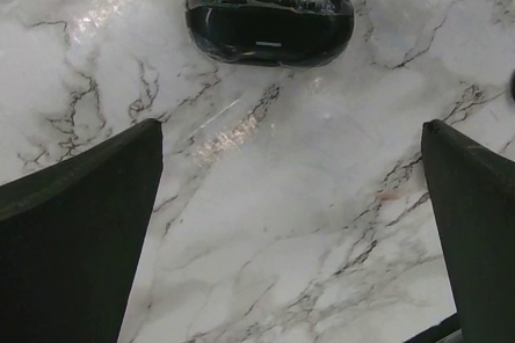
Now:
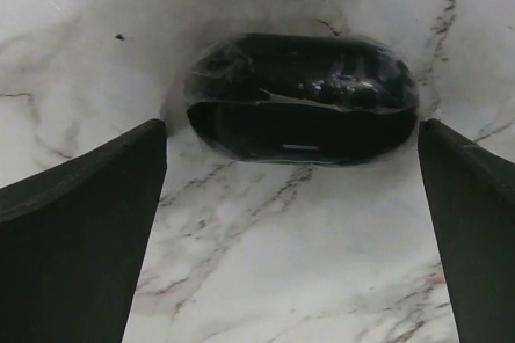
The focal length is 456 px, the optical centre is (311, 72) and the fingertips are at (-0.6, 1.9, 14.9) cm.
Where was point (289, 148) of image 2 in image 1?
[260, 45]
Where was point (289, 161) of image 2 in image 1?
[260, 61]
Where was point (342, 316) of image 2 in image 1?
[308, 236]
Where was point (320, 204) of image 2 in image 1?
[286, 121]
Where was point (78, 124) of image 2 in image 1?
[99, 47]
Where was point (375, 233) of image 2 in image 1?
[331, 150]
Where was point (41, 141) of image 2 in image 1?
[69, 63]
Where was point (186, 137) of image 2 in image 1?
[181, 59]
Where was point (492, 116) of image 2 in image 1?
[413, 42]
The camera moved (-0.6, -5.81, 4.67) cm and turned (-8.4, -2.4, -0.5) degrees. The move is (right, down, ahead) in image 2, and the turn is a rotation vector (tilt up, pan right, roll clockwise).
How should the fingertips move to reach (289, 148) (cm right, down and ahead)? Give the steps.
In image 1: (260, 45)
Lens distortion: small
With the camera's turn undone = (260, 45) rotated by (8.4, 2.4, 0.5) degrees = (279, -23)
Disparity in y = -23 − 148 = -171 px
Pixels from centre = -23 − 72 = -95 px
Depth = (focal length × move down − pixels from centre × move ahead) ÷ disparity = (456 × (-5.81) − (-95) × 4.67) ÷ (-171) = (-2649.36 − (-443.65)) ÷ (-171) = -2205.71 ÷ (-171) = 12.9 cm
Right of the camera = (x − centre x) × depth ÷ focal length = (289 − 311) × 12.9 ÷ 456 = -0.6 cm
Down from the camera = (y − centre y) × depth ÷ focal length = (148 − 72) × 12.9 ÷ 456 = 2.1 cm
From the fingertips = (right, down, depth) − fingertips = (-0.6, 2.1, 12.9) − (-0.6, 1.9, 14.9) = (0.0, 0.2, -2.0) cm
Between the fingers? maybe
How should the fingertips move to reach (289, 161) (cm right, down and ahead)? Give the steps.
In image 1: (260, 61)
Lens distortion: small
With the camera's turn undone = (260, 61) rotated by (8.4, 2.4, 0.5) degrees = (279, -7)
Disparity in y = -7 − 161 = -168 px
Pixels from centre = -7 − 72 = -79 px
Depth = (focal length × move down − pixels from centre × move ahead) ÷ disparity = (456 × (-5.81) − (-79) × 4.67) ÷ (-168) = (-2649.36 − (-368.93)) ÷ (-168) = -2280.43 ÷ (-168) = 13.6 cm
Right of the camera = (x − centre x) × depth ÷ focal length = (289 − 311) × 13.6 ÷ 456 = -0.7 cm
Down from the camera = (y − centre y) × depth ÷ focal length = (161 − 72) × 13.6 ÷ 456 = 2.7 cm
From the fingertips = (right, down, depth) − fingertips = (-0.7, 2.7, 13.6) − (-0.6, 1.9, 14.9) = (-0.1, 0.8, -1.3) cm
Between the fingers? yes
